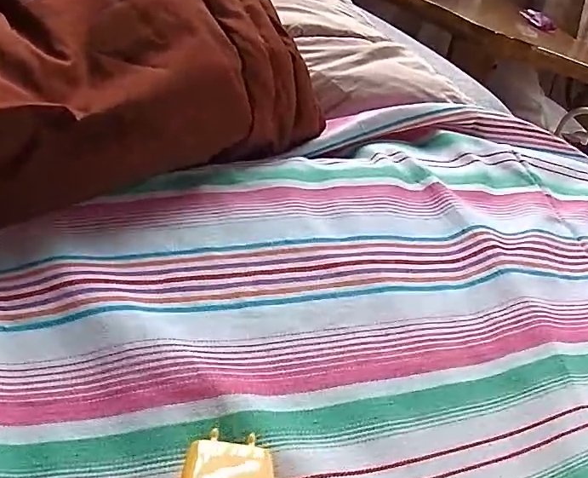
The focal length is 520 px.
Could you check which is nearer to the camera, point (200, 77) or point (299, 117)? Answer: point (200, 77)
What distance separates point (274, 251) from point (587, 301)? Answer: ~17.4 centimetres
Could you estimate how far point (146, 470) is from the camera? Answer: ~13.4 centimetres
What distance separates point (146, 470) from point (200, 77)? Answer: ~18.1 centimetres
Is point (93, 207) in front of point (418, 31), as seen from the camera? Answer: yes
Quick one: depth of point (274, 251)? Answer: ~21.9 centimetres
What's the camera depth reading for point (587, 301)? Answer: ~25.4 centimetres
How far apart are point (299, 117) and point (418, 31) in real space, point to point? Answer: ~57.2 centimetres
